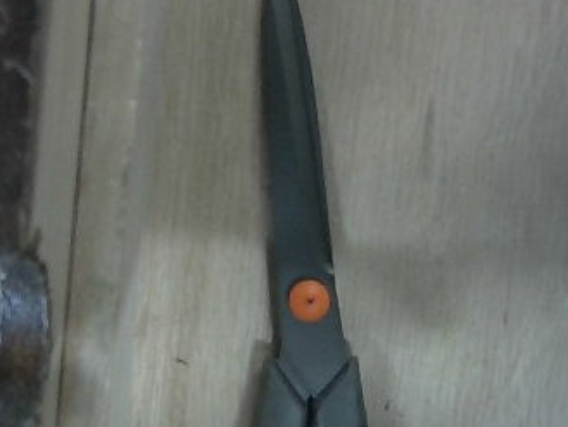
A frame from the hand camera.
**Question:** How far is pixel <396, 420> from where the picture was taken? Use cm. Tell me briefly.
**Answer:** The camera is separated from pixel <396, 420> by 20.5 cm.

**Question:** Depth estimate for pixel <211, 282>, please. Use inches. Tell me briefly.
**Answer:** From the viewpoint of this photo, pixel <211, 282> is 7.8 in away.

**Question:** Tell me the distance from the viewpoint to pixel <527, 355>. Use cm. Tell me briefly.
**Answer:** From the lens, pixel <527, 355> is about 20.5 cm away.

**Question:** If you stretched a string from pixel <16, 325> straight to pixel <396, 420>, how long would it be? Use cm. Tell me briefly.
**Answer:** Pixel <396, 420> lies at a distance from pixel <16, 325> of about 10.3 cm.

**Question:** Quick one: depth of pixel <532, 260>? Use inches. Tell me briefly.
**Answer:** The camera sees pixel <532, 260> at a depth of 8.0 in.

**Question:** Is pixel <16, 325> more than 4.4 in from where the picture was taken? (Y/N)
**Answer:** Y

